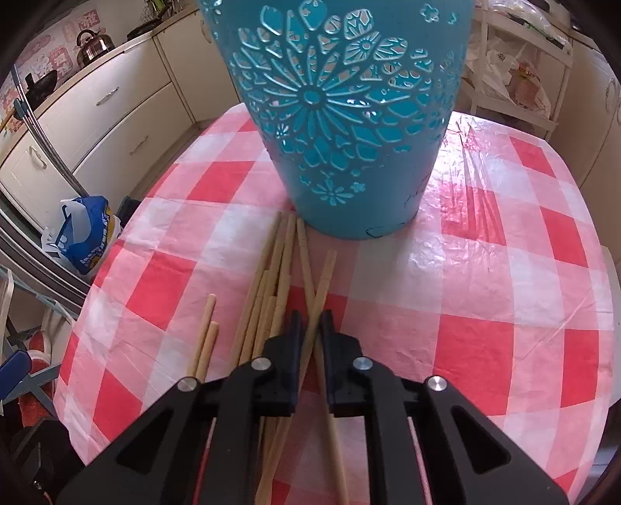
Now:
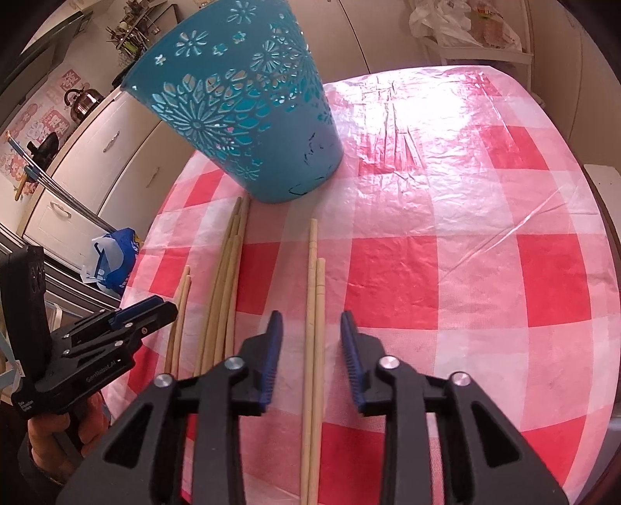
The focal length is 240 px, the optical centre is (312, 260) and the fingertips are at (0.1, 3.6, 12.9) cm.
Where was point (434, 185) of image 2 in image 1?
[513, 267]
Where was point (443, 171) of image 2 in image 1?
[519, 253]
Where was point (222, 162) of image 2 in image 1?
[302, 168]
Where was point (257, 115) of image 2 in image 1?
[405, 129]
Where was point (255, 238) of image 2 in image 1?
[311, 282]
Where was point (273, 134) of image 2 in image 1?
[401, 159]
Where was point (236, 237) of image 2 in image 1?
[284, 274]
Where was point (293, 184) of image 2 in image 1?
[376, 224]
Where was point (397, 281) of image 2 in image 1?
[479, 368]
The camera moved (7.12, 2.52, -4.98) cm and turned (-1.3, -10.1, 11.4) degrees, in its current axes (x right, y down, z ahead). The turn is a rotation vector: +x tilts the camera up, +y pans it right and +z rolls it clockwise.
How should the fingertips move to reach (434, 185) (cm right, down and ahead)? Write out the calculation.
Same point in image 1: (513, 267)
Lens distortion: too large to triangulate
Depth by eye ≈ 14.5 cm
Right of the camera ≈ 8.5 cm
Down from the camera ≈ -5.2 cm
From the fingertips = (right, down, depth) − fingertips = (8.5, -5.2, 14.5) − (0.1, 3.6, 12.9) = (8.4, -8.8, 1.6) cm
Between the fingers? no
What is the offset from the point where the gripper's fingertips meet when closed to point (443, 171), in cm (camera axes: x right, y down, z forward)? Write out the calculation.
Same point in image 1: (519, 253)
Lens distortion: too large to triangulate
Depth by eye ≈ 14.6 cm
Right of the camera ≈ 9.5 cm
Down from the camera ≈ -6.4 cm
From the fingertips = (right, down, depth) − fingertips = (9.5, -6.4, 14.6) − (0.1, 3.6, 12.9) = (9.4, -10.0, 1.7) cm
Between the fingers? no
